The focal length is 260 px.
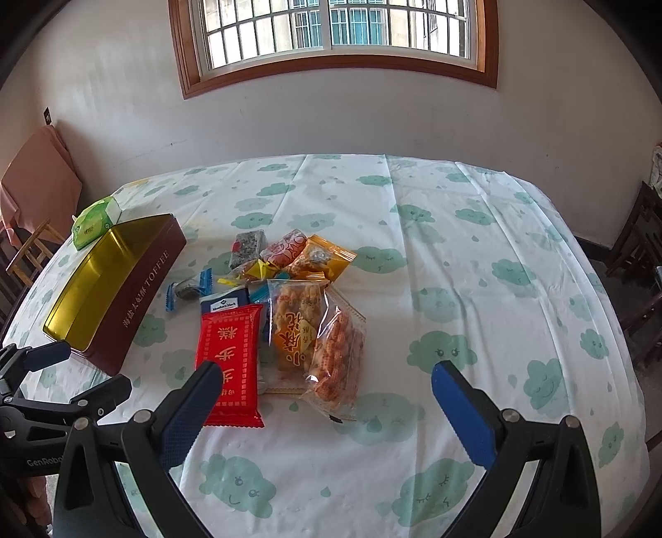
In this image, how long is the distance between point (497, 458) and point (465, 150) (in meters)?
1.30

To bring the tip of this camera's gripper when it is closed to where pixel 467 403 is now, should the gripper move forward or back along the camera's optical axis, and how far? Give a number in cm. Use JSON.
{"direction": "back", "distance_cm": 5.7}

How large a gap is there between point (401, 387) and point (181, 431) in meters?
0.17

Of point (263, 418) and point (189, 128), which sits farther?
point (189, 128)

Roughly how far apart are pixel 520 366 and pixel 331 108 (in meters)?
1.18

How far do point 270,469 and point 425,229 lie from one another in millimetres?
326

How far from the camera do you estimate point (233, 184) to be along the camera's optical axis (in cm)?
46.2

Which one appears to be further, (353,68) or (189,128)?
(189,128)

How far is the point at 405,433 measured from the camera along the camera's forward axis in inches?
6.38

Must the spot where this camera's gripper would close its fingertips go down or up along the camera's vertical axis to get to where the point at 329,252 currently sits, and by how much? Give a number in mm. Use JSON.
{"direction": "up", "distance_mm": 70}

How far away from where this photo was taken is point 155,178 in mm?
608

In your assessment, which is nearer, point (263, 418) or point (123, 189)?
point (263, 418)

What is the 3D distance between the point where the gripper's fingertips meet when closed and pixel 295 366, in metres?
0.07

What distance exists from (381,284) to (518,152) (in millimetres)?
1277

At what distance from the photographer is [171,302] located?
0.25 meters

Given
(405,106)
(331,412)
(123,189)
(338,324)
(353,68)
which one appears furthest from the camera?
(405,106)

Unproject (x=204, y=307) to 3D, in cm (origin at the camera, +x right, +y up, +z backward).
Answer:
(-12.3, -2.2, -23.6)

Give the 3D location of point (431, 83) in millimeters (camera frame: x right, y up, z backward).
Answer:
(457, 878, -768)

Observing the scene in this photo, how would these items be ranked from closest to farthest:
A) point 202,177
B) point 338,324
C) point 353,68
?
1. point 338,324
2. point 202,177
3. point 353,68

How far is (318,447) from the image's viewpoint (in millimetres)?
161

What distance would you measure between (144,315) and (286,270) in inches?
7.55

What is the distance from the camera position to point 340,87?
0.87 meters

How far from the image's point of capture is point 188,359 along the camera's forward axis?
0.708 ft

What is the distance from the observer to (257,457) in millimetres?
157

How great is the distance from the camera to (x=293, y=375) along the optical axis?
19.2 cm

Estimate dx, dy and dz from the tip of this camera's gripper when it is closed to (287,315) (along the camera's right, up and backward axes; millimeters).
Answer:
(-32, 13, -72)

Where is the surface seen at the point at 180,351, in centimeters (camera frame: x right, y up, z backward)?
(-14.7, -6.6, -22.1)
